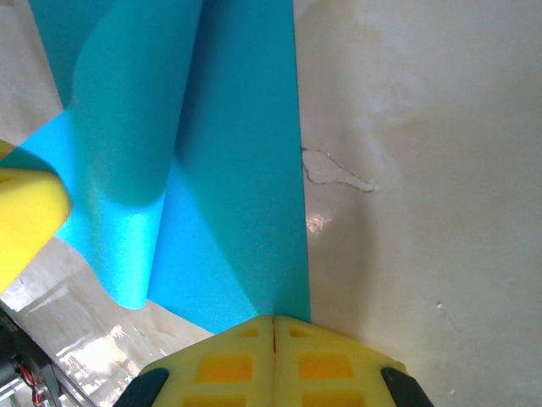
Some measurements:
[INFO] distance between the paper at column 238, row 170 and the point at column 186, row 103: 0.8 inches
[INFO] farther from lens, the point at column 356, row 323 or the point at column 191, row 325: The point at column 191, row 325
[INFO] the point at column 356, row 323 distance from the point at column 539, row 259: 1.5 inches
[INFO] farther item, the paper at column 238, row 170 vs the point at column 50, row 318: The point at column 50, row 318
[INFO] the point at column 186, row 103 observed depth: 3.2 inches
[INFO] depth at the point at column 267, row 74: 2.6 inches
